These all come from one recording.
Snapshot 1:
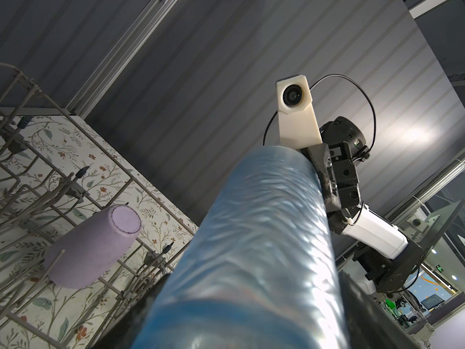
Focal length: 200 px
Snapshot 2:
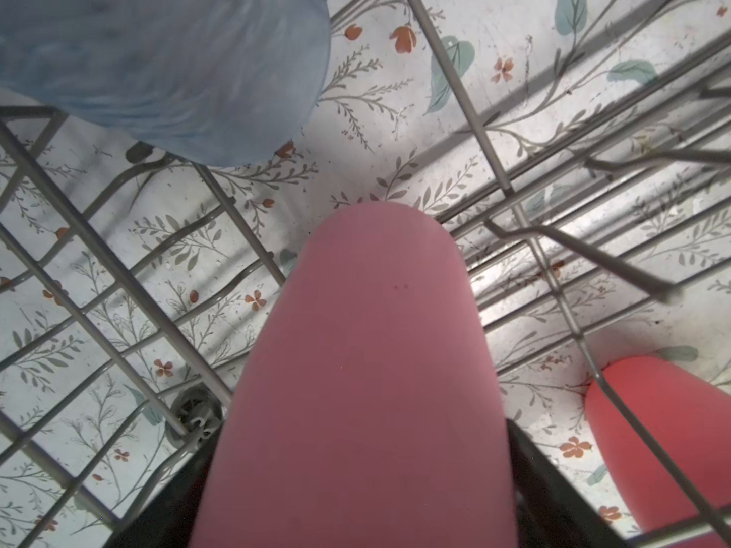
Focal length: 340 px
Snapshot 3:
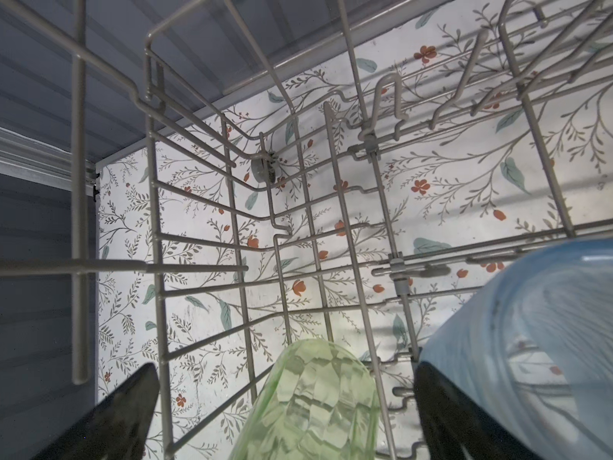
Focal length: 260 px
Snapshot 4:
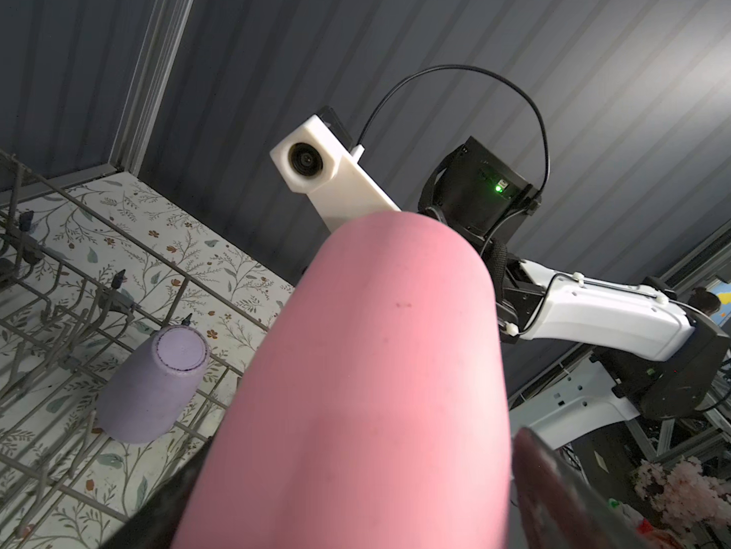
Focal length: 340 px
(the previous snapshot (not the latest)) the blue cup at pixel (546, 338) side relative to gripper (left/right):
right
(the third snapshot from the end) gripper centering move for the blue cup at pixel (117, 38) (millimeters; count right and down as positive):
[-45, -92]
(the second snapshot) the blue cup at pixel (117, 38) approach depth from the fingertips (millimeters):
8
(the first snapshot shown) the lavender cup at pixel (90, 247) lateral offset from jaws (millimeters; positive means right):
-215
